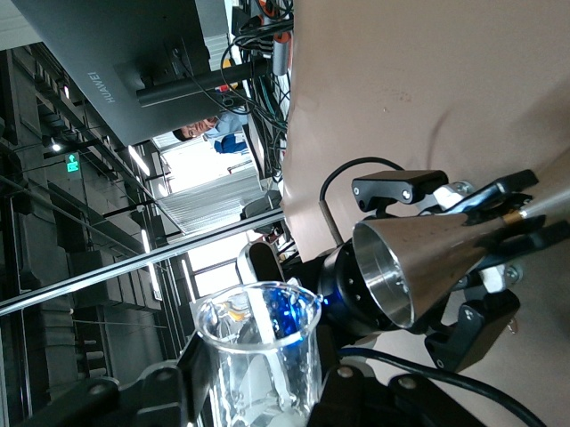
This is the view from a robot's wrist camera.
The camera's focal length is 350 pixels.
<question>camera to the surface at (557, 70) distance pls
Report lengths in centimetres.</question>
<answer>18.3 cm</answer>
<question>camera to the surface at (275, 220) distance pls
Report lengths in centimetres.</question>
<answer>140.2 cm</answer>
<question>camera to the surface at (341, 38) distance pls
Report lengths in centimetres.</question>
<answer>41.3 cm</answer>
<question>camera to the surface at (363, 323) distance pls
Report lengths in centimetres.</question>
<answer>24.7 cm</answer>
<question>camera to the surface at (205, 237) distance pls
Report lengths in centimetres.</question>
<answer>134.3 cm</answer>
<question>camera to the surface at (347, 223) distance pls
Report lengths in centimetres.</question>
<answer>61.9 cm</answer>
